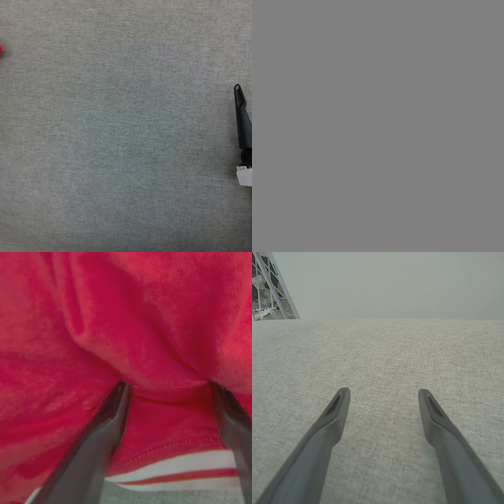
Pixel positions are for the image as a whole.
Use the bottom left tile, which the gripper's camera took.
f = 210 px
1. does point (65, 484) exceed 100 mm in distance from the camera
No.
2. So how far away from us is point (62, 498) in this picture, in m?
It's 0.061 m away.
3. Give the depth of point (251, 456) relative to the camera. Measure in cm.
6.2 cm, roughly.
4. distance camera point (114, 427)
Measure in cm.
Its depth is about 8.2 cm.
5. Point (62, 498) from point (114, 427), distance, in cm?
2.9 cm
